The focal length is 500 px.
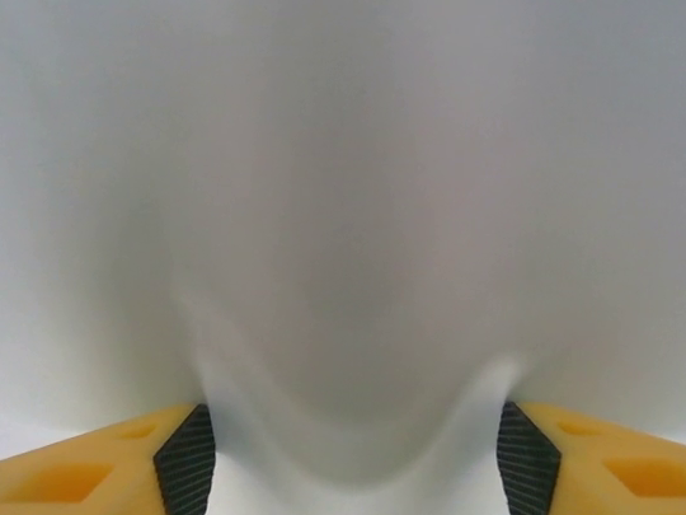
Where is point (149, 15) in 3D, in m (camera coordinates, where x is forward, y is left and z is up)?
(0.062, 0.024, 0.030)

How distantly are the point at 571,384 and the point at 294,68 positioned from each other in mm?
71

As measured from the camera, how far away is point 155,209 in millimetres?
74

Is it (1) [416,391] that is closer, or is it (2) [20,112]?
(2) [20,112]

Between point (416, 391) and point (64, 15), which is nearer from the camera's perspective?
point (64, 15)

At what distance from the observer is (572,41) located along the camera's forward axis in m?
0.062

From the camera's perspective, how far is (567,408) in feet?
0.301

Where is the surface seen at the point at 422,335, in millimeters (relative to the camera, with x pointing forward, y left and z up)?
(84, -13, -13)

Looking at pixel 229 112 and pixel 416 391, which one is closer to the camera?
pixel 229 112

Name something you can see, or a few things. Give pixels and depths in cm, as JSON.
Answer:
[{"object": "sheet", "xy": [353, 187], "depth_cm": 7.2}]

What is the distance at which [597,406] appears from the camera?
91 mm

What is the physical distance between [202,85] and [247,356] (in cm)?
4.6

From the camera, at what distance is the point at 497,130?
0.221 feet

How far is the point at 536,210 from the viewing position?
0.240 feet

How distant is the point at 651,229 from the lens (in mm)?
74

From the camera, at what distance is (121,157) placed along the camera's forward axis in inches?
2.78

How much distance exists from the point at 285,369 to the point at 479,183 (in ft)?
0.151

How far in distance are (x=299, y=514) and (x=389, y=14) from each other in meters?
0.099
